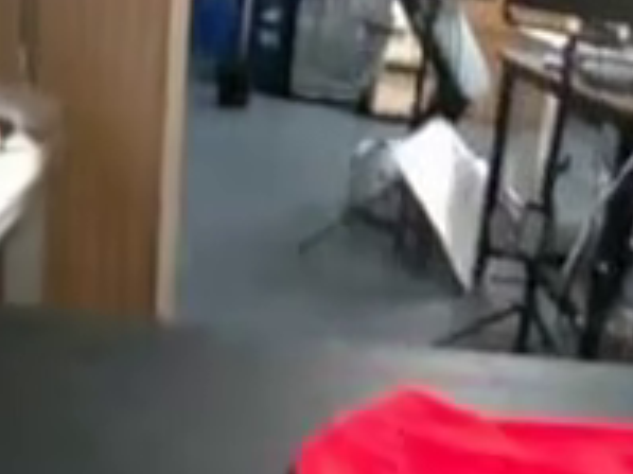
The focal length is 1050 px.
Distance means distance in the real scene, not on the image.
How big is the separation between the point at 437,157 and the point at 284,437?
300.7 centimetres

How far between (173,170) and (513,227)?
8.223 ft

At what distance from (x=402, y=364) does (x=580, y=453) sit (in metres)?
0.130

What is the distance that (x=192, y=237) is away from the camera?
3.501 meters

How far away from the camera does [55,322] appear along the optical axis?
0.608 metres

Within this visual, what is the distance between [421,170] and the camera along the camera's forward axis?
131.29 inches

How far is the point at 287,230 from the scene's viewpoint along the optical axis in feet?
12.185

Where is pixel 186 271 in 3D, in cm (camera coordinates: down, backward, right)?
(10.7, -318.3, -38.5)

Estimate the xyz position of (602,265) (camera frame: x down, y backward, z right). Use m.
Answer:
(0.065, -2.332, 0.652)

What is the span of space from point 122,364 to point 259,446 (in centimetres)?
10.8

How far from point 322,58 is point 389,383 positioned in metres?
5.846

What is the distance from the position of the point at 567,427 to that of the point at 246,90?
18.520ft

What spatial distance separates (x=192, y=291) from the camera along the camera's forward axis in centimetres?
303.4

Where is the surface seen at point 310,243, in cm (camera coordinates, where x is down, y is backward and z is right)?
(2.4, -359.4, -1.5)

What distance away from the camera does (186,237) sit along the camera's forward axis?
3.497m

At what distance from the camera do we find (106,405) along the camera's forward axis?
1.707ft

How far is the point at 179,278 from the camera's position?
3124mm

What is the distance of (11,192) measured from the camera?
3.067 ft
